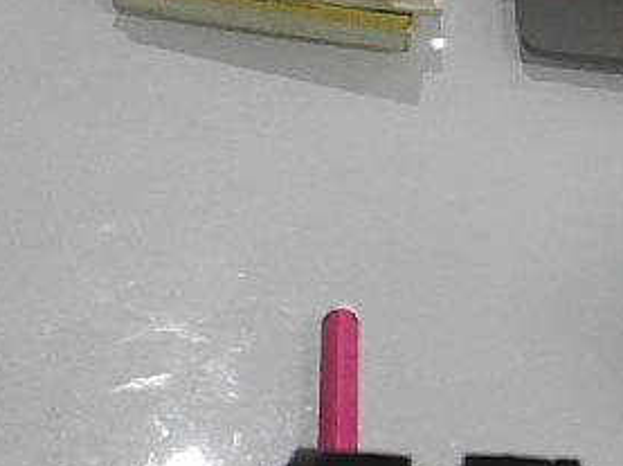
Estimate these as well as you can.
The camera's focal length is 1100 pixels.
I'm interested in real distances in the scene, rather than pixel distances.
Q: distance between the point at [414, 210] and the point at [583, 365]? Roughly is fine. Tell me briefly.
Answer: ~11 centimeters
Q: distance between the point at [462, 223] and the point at [322, 57]? Roughly is fine. Tell me briefly.
Answer: ~13 centimeters
Q: distance between the point at [244, 32] and the point at [453, 102]? Roughly is fine. Tell me briefly.
Answer: ~12 centimeters
At what distance from the camera does the point at [462, 223] appear? Roughly is fine. Tell me briefly.
Answer: That's 51 centimeters.
Can you tell how far the point at [453, 102] is from the camera? Roughly is fine. Tell me briefly.
Answer: Somewhere near 57 centimeters.
Tell me how far into the scene the point at [322, 57] sits, measured from the camera. Roughly is fine. Tell me briefly.
Answer: The camera is 58 centimeters from the point at [322, 57].
What's nearer the camera in this picture, the point at [244, 32] or the point at [583, 365]? Tell me briefly.
Answer: Going with the point at [583, 365].
